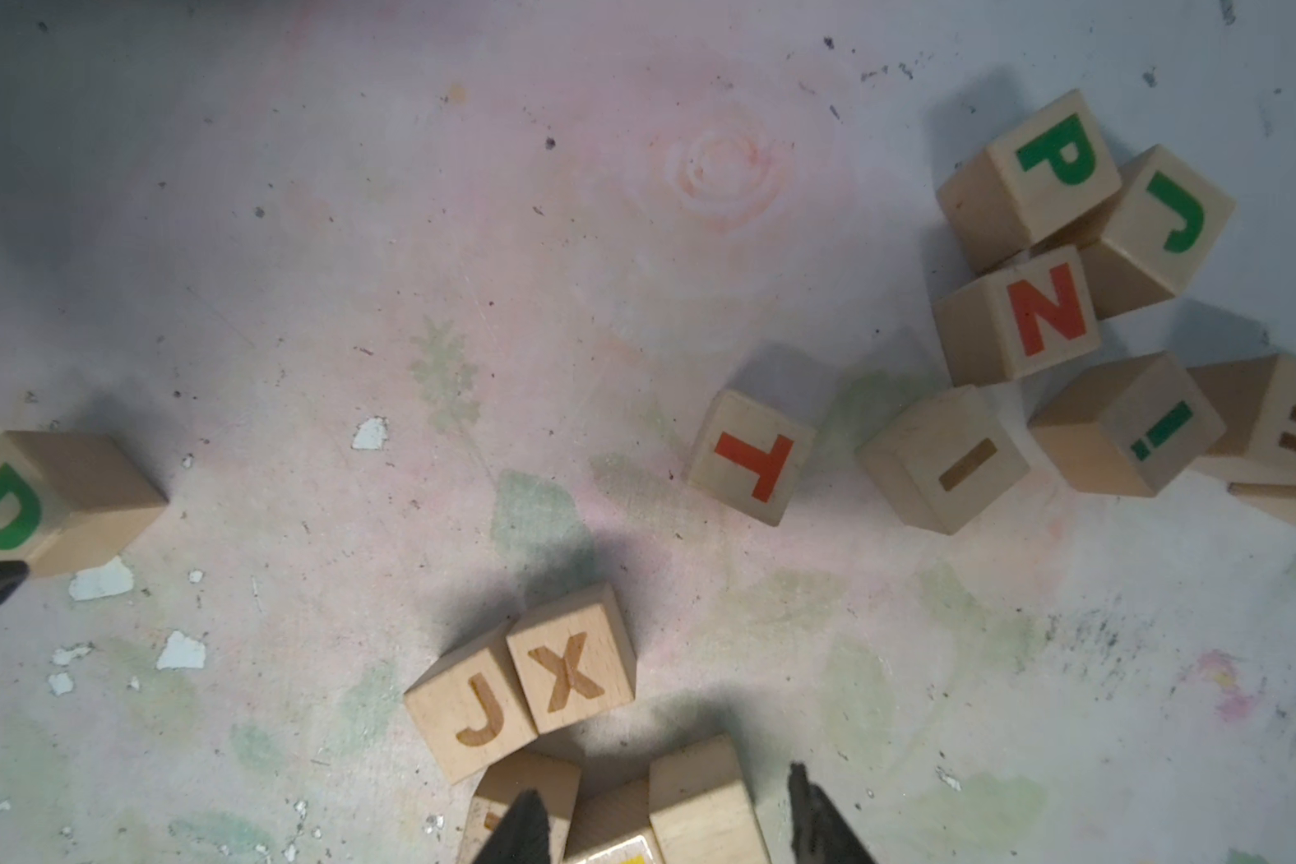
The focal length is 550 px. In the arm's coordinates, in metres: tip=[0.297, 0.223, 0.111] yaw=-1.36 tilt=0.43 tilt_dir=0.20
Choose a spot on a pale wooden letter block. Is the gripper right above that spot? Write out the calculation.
Pale wooden letter block: pixel (941, 464)
Where the gripper would land: (665, 635)
Offset right in the image ~ 0.079 m
Offset up in the image ~ 0.056 m
Image right, in the arm's axes = (cos(yaw), sin(yaw)) = (cos(-1.36), sin(-1.36)) = (0.209, -0.978)
Image up, in the arm's axes = (-sin(yaw), cos(yaw)) = (0.978, 0.209)
Move = offset right * image right + offset up * image up = 0.079 * (0.209, -0.978) + 0.056 * (0.978, 0.209) = (0.071, -0.066) m
Target = tip + move = (0.297, 0.223) + (0.071, -0.066) = (0.368, 0.157) m
Length of the move = sqrt(0.071**2 + (-0.066)**2) = 0.097 m
Lined up (within 0.02 m)? 0.097 >= 0.02, so no
